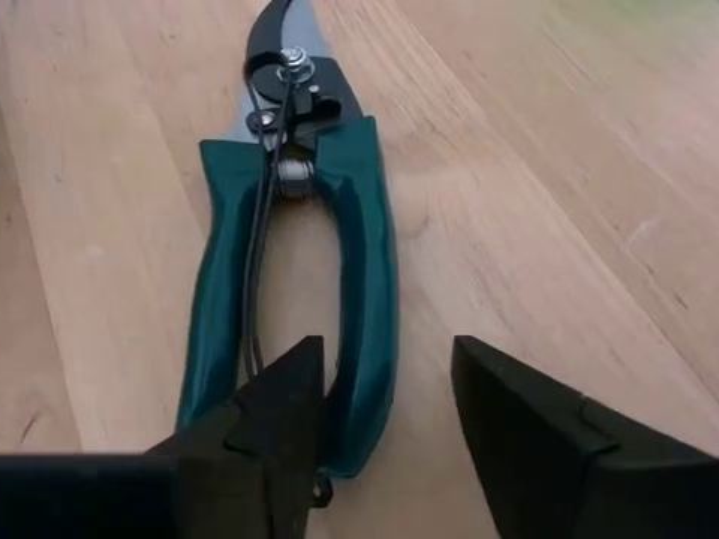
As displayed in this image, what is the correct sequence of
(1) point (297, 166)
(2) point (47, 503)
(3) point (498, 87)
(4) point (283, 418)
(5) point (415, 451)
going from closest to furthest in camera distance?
(2) point (47, 503)
(4) point (283, 418)
(5) point (415, 451)
(1) point (297, 166)
(3) point (498, 87)

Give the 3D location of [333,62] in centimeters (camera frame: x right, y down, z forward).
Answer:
(-0.9, -6.8, 15.8)

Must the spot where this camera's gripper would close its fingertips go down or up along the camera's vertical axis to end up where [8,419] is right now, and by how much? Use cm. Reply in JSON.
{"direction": "down", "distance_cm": 1.9}

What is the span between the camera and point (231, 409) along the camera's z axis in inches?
2.73

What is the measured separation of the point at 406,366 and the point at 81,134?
0.417 ft

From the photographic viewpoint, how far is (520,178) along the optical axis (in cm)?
14.3

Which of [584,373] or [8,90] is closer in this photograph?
[584,373]

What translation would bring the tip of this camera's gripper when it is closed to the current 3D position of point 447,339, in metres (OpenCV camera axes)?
(0.016, -0.001, 0.015)

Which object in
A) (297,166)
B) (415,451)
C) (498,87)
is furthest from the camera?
(498,87)

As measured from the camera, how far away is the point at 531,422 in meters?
0.072

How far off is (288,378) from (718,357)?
0.353 ft

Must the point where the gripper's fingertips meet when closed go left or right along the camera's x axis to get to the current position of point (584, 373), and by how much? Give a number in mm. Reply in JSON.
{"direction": "right", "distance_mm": 49}

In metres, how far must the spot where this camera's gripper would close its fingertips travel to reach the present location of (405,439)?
0.022

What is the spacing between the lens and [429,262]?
13.3 cm

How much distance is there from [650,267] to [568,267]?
21 millimetres

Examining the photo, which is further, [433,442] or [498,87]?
[498,87]

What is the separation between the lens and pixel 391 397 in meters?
0.111

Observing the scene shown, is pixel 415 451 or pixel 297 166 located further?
pixel 297 166

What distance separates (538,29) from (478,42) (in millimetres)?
21

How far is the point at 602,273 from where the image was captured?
0.429ft

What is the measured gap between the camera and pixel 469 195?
14.1 centimetres

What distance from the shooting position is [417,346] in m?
0.124

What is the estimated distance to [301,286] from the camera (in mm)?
131

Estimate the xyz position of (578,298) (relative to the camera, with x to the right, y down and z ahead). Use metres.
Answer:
(0.057, 0.008, 0.128)

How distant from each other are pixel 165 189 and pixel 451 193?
0.086 metres

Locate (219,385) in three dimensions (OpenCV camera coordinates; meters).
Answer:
(-0.032, 0.027, 0.110)

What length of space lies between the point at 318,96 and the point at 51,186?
0.087m
